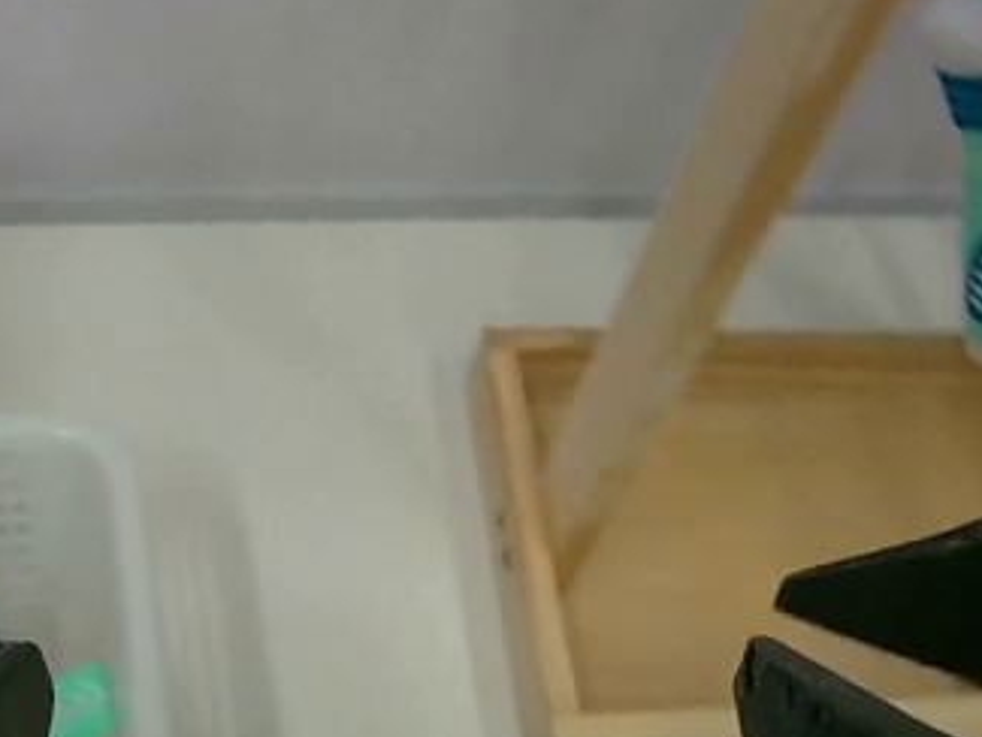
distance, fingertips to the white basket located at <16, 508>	417 millimeters
